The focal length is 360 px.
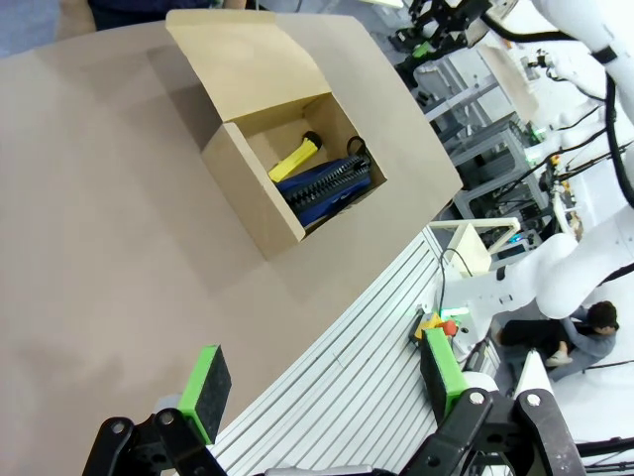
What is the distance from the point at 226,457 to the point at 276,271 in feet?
1.059

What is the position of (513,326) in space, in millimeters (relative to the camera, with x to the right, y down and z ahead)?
(1434, 612, 2319)

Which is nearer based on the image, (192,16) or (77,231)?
(77,231)

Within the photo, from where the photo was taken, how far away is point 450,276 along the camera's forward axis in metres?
1.010

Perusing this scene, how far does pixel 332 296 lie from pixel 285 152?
25.2 cm

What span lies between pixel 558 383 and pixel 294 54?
300.5 cm

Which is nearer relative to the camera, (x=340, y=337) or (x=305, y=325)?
(x=305, y=325)

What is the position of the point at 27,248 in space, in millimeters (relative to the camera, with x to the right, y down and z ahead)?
(-326, 6, 312)

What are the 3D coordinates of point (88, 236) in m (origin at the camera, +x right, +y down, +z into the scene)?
(-0.268, -0.008, 0.364)

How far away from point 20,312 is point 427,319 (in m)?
0.824

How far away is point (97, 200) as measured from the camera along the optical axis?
38.1cm

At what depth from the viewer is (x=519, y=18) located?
2.714 metres

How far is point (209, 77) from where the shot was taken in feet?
1.415

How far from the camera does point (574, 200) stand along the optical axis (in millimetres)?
2089

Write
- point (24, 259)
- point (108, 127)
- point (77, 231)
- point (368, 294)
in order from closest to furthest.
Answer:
point (24, 259)
point (77, 231)
point (108, 127)
point (368, 294)

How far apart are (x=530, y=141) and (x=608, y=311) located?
4.313ft

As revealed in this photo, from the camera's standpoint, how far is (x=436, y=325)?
2.706 ft

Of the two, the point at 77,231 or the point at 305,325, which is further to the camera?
the point at 305,325

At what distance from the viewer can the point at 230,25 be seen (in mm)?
490

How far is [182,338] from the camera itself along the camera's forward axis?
0.403 m

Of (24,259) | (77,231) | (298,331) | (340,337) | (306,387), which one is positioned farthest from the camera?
(340,337)

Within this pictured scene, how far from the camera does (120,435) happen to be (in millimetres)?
86

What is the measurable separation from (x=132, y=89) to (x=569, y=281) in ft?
2.891
